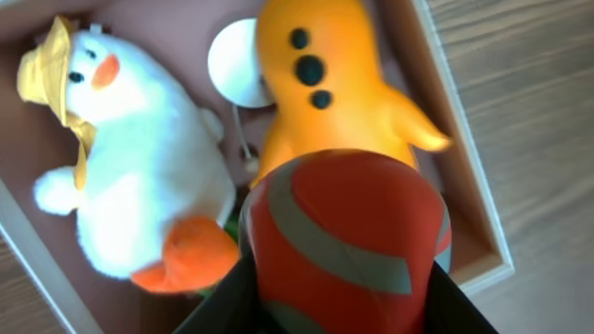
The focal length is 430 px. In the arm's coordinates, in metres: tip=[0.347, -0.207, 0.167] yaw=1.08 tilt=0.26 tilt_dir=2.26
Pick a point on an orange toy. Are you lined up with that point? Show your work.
Orange toy: pixel (344, 112)
Where the gripper would land: (339, 273)
Error right in the picture: about 0.012 m
Error up in the picture: about 0.016 m
Picture right, in the arm's axes = (cos(yaw), sin(yaw)) = (cos(1.08), sin(1.08)) = (0.471, 0.882)
Picture up, in the arm's axes = (-sin(yaw), cos(yaw)) = (-0.882, 0.471)
Move = error right * picture right + error up * picture up = 0.012 * (0.471, 0.882) + 0.016 * (-0.882, 0.471) = (-0.008, 0.018) m
New position = tip + move = (0.347, -0.207) + (-0.008, 0.018) = (0.339, -0.189) m
Distance to move = sqrt((-0.008)^2 + 0.018^2) = 0.01970 m
Lined up (within 0.02 m)? 0.01970 < 0.02, so yes
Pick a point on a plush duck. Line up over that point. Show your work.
Plush duck: pixel (148, 186)
Where the gripper would land: (339, 273)
Error right in the picture: about -0.078 m
Error up in the picture: about -0.017 m (measured in the arm's xy plane; from this camera angle, the point appears above the landing spot)
Picture right, in the arm's axes = (cos(yaw), sin(yaw)) = (cos(1.08), sin(1.08)) = (0.471, 0.882)
Picture up, in the arm's axes = (-sin(yaw), cos(yaw)) = (-0.882, 0.471)
Move = error right * picture right + error up * picture up = -0.078 * (0.471, 0.882) + (-0.017) * (-0.882, 0.471) = (-0.022, -0.077) m
New position = tip + move = (0.347, -0.207) + (-0.022, -0.077) = (0.325, -0.284) m
Distance to move = sqrt((-0.022)^2 + (-0.077)^2) = 0.080 m
Already lined up (within 0.02 m)? 0.080 >= 0.02, so no
